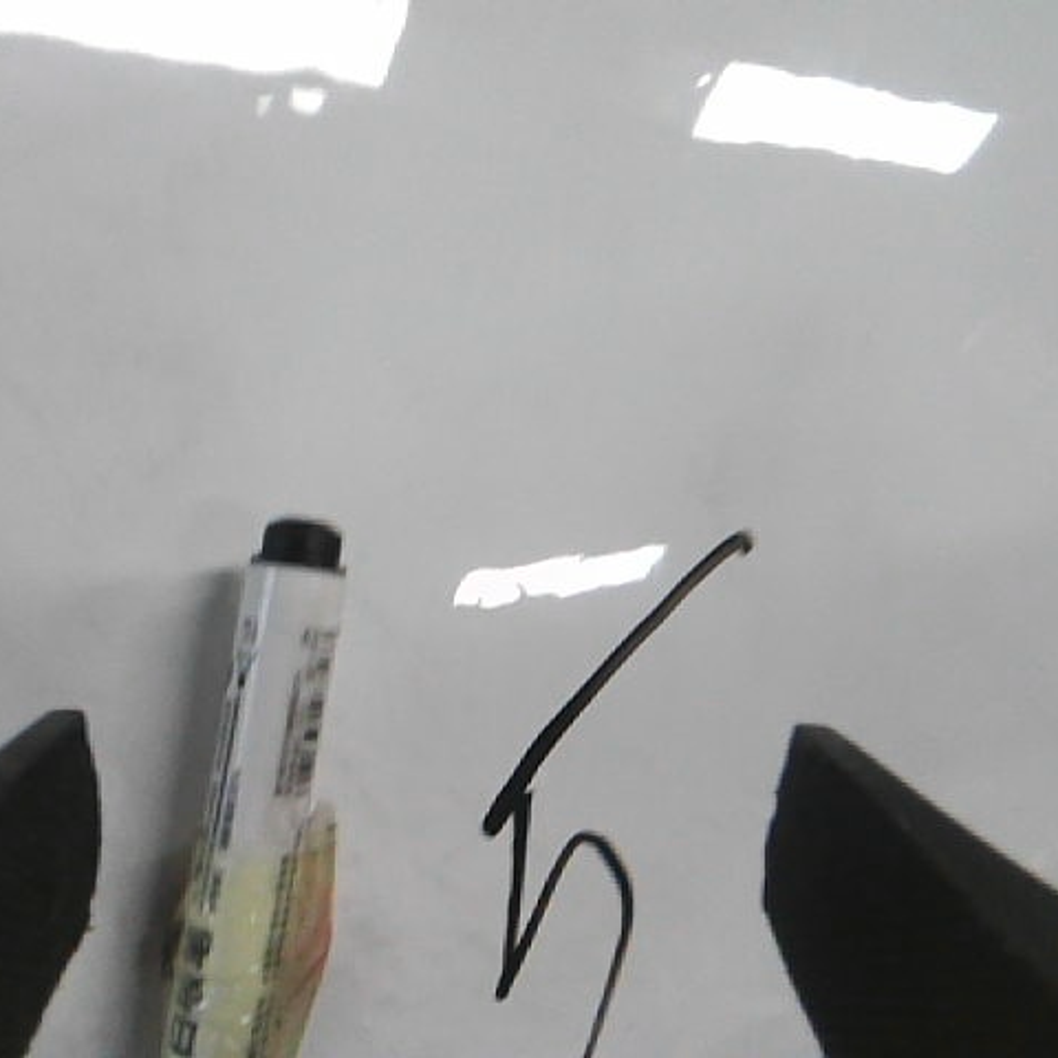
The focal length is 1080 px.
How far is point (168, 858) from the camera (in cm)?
18.6
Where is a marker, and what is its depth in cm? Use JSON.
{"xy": [254, 843], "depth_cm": 17.4}
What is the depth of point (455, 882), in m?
0.22
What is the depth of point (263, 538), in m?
0.18
